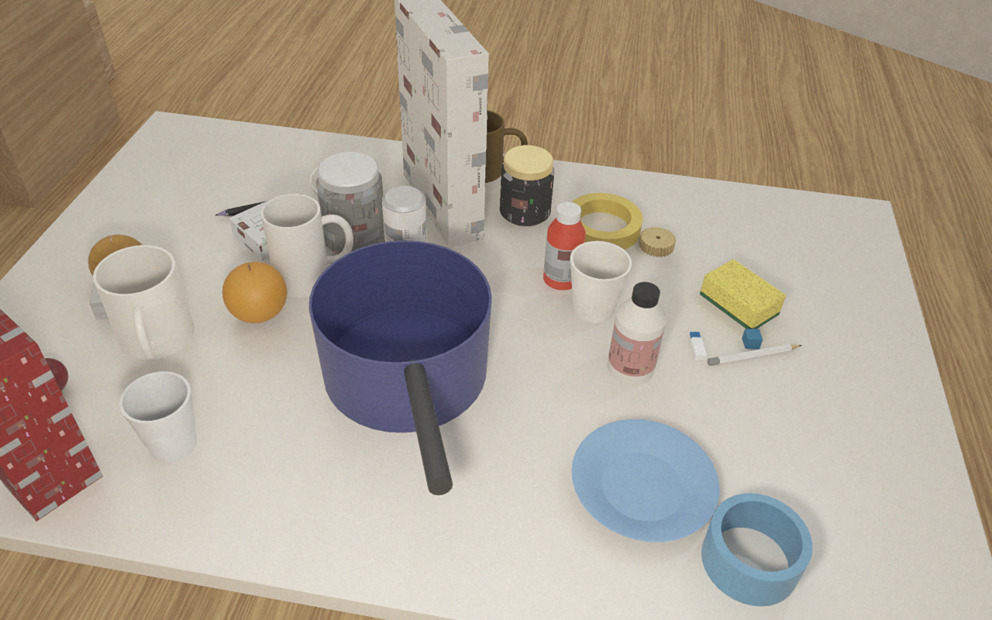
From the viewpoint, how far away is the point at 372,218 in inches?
43.66

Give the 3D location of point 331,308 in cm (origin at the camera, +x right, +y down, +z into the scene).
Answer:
(-19.3, -0.1, 98.4)

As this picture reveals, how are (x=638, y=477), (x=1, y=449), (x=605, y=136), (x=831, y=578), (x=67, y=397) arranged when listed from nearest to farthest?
(x=1, y=449) → (x=831, y=578) → (x=638, y=477) → (x=67, y=397) → (x=605, y=136)

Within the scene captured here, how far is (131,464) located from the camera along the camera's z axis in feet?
2.915

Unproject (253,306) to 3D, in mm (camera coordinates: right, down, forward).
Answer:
(-291, -4, 1002)

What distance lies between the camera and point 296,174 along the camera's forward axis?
128.2 centimetres

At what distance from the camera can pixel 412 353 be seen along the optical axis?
1.012 m

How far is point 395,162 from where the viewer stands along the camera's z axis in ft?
4.314

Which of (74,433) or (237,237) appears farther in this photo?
(237,237)

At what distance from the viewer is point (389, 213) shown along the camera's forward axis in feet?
3.332

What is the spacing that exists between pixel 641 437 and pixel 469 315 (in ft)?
0.834

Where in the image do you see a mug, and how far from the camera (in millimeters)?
(146, 309), 946 millimeters

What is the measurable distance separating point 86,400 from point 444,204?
498 millimetres

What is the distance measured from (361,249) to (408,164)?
31.0 cm

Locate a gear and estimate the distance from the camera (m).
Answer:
[657,242], 1.165 m

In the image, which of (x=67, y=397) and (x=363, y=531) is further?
(x=67, y=397)

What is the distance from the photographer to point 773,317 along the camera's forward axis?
107.8 centimetres

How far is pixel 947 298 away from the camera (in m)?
2.173

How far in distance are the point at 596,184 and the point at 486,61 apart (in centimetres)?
35.2
